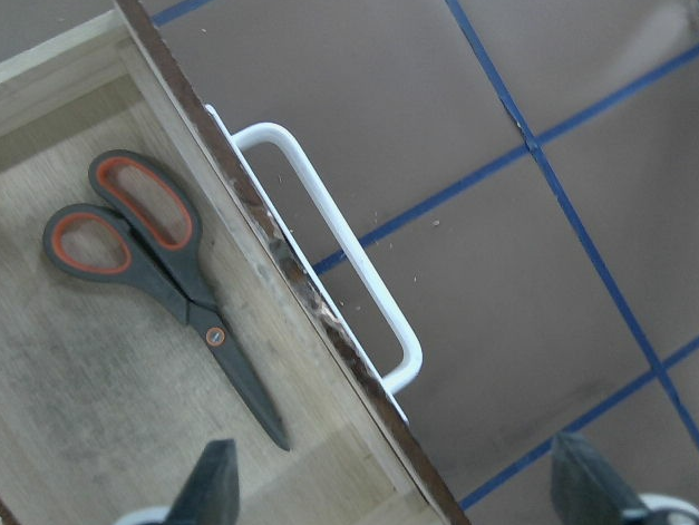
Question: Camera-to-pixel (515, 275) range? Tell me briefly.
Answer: 0.460 metres or so.

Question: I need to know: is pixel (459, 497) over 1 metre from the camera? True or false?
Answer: false

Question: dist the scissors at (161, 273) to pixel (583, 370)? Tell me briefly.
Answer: ~0.377 metres

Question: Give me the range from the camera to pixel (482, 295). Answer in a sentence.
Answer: I'd estimate 0.456 metres.

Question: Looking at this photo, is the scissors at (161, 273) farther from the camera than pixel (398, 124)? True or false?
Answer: false

